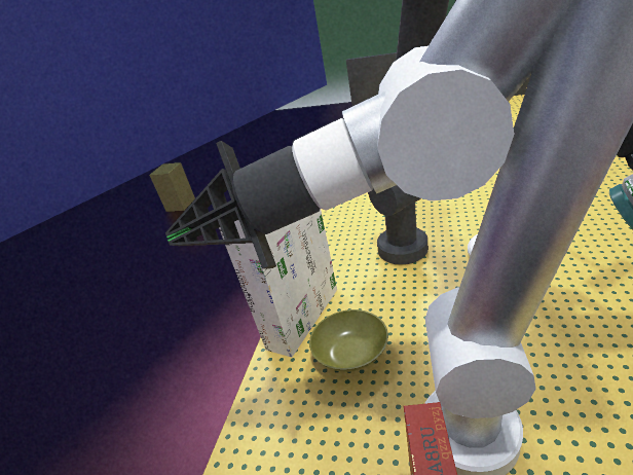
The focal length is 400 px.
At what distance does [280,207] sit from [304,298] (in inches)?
15.94

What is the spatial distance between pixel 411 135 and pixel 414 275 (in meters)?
0.580

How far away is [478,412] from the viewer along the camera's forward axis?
0.414 m

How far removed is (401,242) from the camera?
867 mm

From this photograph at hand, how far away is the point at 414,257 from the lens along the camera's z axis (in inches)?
33.93

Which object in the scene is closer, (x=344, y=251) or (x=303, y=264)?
(x=303, y=264)

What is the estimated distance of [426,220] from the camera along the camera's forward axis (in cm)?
100.9

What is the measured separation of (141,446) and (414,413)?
139.8 cm

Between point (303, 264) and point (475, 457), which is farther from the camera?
point (303, 264)

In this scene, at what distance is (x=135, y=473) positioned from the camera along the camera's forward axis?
136.4 centimetres

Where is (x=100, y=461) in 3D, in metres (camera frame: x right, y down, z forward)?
(-0.755, 0.784, 1.432)

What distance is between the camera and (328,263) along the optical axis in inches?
31.31

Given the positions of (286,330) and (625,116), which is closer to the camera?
(625,116)

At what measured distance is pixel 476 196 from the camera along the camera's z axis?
1.062 m

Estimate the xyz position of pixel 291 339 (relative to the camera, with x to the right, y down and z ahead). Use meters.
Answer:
(-0.044, 0.180, 0.703)

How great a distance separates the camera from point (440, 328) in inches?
17.06

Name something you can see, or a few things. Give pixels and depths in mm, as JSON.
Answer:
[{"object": "bowl", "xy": [348, 340], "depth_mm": 713}]

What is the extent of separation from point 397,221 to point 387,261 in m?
0.099
